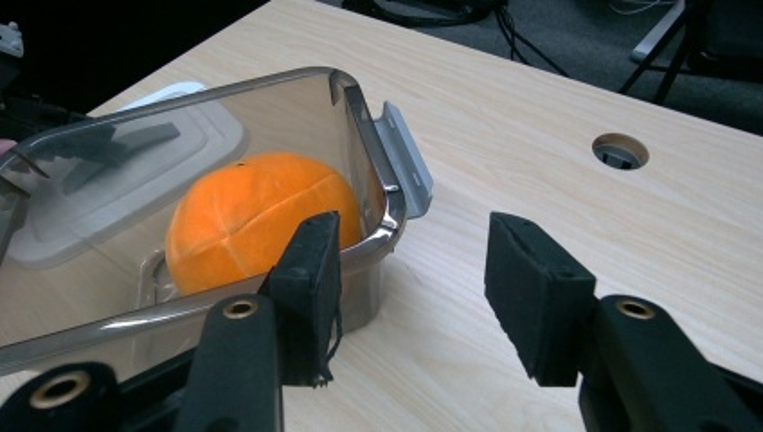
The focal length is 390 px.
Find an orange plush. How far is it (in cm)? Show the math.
Position in the image: (245, 206)
Edges: (166, 244), (348, 186)
Span in the image = √((348 − 166)² + (244 − 186)²) = 191 px
Actual span ≈ 10.7 cm
Depth = focal length × actual span ÷ span in the image = 390 × 10.7 ÷ 191 = 21.8 cm
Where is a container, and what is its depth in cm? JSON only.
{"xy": [94, 306], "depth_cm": 30.2}
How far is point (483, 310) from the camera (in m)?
0.293
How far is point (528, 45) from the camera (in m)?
1.545
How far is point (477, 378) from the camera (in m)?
0.266
